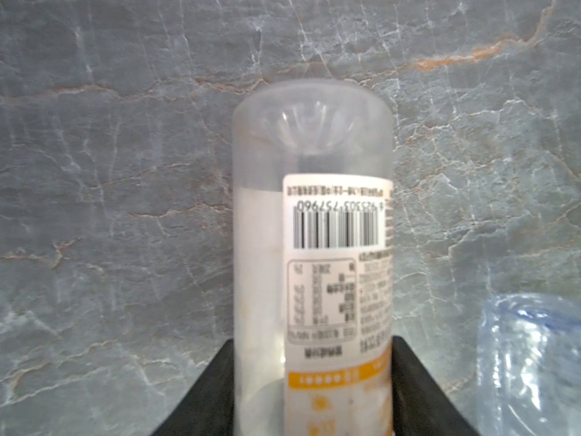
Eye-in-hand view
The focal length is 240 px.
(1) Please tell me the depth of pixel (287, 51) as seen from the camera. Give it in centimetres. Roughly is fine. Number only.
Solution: 12
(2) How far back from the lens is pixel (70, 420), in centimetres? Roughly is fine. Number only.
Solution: 12
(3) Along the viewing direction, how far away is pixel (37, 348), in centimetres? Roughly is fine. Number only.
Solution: 12
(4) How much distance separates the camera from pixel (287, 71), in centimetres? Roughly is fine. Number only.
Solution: 12
